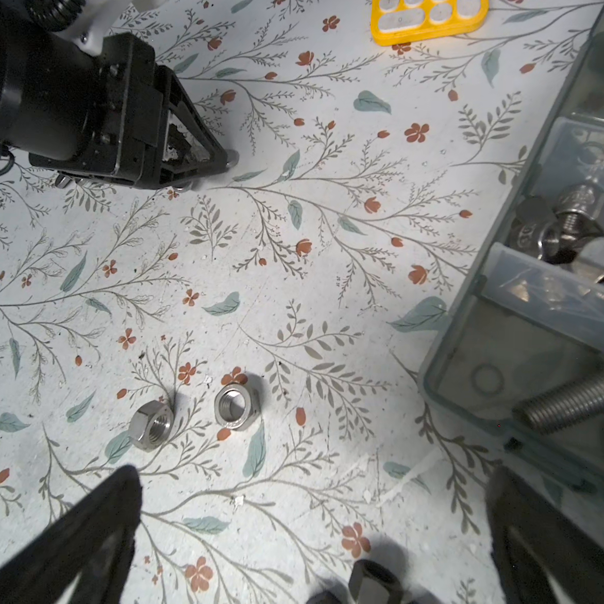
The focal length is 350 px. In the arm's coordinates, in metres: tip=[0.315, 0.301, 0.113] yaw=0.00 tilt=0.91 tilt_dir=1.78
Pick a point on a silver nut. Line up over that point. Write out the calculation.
Silver nut: pixel (151, 424)
Where the gripper would land: (360, 467)
Gap right in the picture ≈ -0.117 m
Gap up in the picture ≈ 0.021 m
Picture right, in the arm's axes = (cos(yaw), sin(yaw)) = (cos(0.00), sin(0.00)) = (1.000, 0.000)
Picture up, in the arm's axes = (-sin(yaw), cos(yaw)) = (0.000, 1.000)
Move = gap right × picture right + gap up × picture up = -0.117 × (1.000, 0.000) + 0.021 × (0.000, 1.000) = (-0.117, 0.021) m
Target = tip + move = (0.315, 0.301) + (-0.117, 0.021) = (0.198, 0.322) m
Length of the move = √((-0.117)² + 0.021²) = 0.119 m
Already lined up (within 0.02 m)? 0.119 ≥ 0.02, so no
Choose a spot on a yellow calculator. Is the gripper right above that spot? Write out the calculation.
Yellow calculator: pixel (416, 12)
Where the gripper would land: (360, 467)
Gap right in the picture ≈ 0.065 m
Gap up in the picture ≈ 0.295 m
Picture right, in the arm's axes = (cos(yaw), sin(yaw)) = (cos(0.00), sin(0.00)) = (1.000, 0.000)
Picture up, in the arm's axes = (-sin(yaw), cos(yaw)) = (0.000, 1.000)
Move = gap right × picture right + gap up × picture up = 0.065 × (1.000, 0.000) + 0.295 × (0.000, 1.000) = (0.065, 0.295) m
Target = tip + move = (0.315, 0.301) + (0.065, 0.295) = (0.380, 0.596) m
Length of the move = √(0.065² + 0.295²) = 0.302 m
Lined up (within 0.02 m)? 0.302 ≥ 0.02, so no
